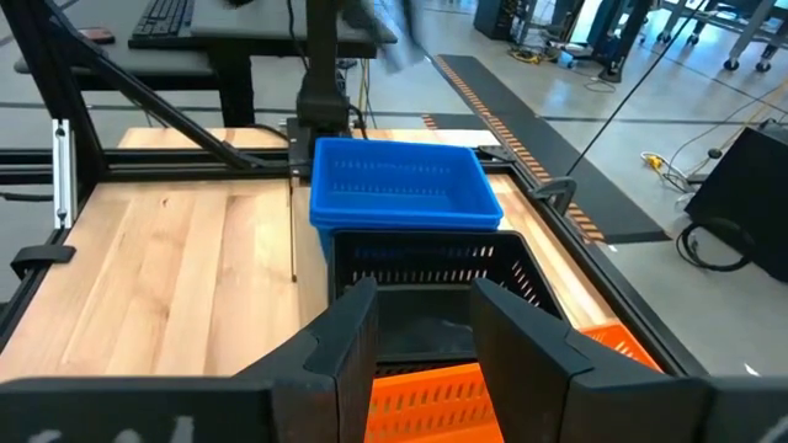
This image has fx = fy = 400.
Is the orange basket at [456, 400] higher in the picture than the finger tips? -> No.
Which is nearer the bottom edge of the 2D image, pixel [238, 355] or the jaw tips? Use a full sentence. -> Pixel [238, 355] is closer to the bottom edge than the jaw tips.
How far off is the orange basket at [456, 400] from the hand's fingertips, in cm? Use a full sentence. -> Measured from the fingertips, the orange basket at [456, 400] is 14.5 centimetres away.
